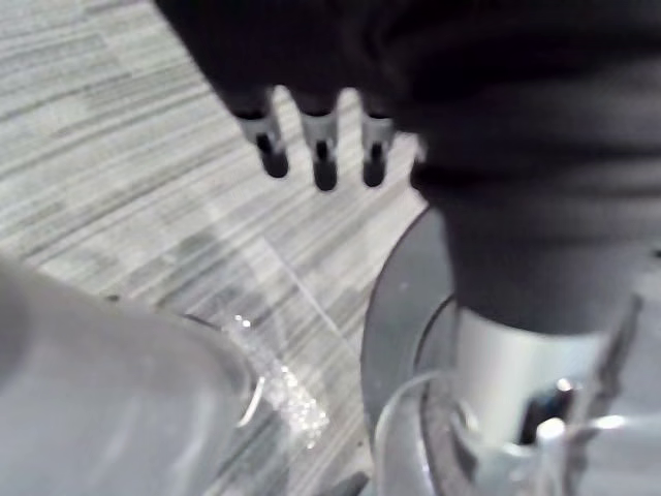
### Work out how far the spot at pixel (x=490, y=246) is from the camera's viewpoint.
64 mm

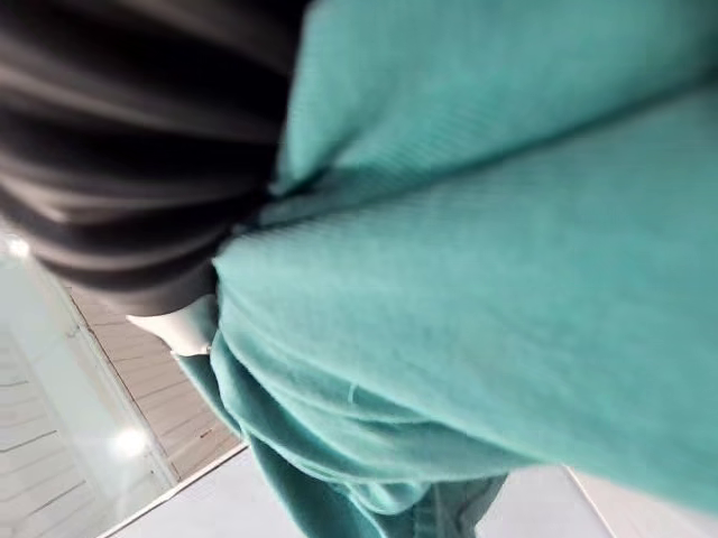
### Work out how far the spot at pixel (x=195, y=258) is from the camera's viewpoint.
68 mm

